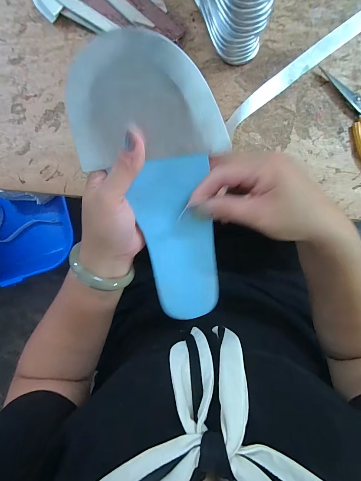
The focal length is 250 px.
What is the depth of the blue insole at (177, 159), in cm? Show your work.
Opposite edges: (79, 53), (218, 297)
Physical size ≈ 26.2 cm
Size in the image = √((218 - 79)² + (297 - 53)²) = 281 px
Distance from the camera = focal length · physical size / size in the image = 250 · 26.2 / 281 = 23.3 cm
